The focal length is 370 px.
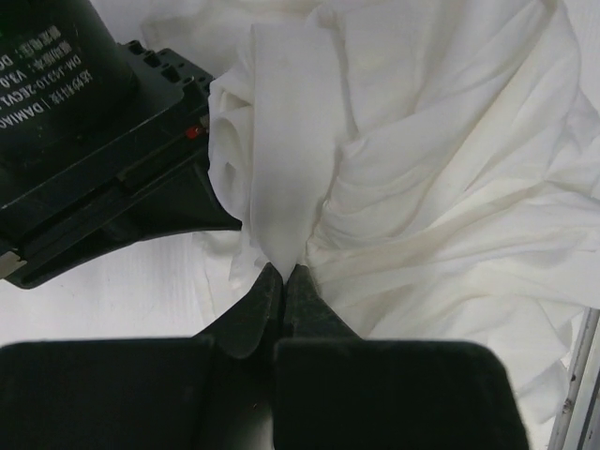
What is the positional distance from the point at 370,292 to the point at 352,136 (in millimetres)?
69

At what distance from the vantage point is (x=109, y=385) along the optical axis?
0.03 m

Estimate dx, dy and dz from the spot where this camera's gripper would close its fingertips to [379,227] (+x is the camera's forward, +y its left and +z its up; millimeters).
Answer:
(9, -39, 18)

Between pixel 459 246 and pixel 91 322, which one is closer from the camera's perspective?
pixel 459 246

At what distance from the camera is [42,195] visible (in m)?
0.11

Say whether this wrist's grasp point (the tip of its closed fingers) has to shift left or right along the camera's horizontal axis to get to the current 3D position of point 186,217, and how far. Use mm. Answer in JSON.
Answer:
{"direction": "left", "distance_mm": 49}

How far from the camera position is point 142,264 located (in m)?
0.23

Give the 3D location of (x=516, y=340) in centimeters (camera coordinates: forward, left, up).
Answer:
(17.6, -10.3, -5.3)

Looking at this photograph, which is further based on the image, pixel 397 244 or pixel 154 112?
pixel 397 244

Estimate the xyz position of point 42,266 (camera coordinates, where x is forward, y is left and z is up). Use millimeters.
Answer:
(131, 94, -13)

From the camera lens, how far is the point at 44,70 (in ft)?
0.33

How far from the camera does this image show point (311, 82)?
0.15 meters

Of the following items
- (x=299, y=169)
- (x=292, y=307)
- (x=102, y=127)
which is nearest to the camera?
(x=292, y=307)

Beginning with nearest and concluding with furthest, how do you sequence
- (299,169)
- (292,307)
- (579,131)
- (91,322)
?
(292,307), (299,169), (579,131), (91,322)

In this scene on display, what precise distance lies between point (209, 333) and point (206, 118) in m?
0.09

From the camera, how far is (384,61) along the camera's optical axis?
15.7 centimetres

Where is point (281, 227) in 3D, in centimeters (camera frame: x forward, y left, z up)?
(15.4, 0.9, 0.1)

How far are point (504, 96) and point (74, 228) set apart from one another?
17.8 cm

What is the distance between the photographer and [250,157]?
0.15m

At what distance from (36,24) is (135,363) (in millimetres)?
107

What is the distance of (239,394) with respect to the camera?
5.0 cm

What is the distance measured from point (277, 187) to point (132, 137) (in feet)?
0.18

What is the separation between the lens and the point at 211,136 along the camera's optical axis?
14.7 centimetres

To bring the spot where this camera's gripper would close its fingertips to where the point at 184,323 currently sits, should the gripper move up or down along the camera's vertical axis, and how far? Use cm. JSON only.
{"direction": "down", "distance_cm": 4.6}

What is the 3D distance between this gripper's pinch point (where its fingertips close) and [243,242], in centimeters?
7.8

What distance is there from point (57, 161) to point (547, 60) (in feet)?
0.64
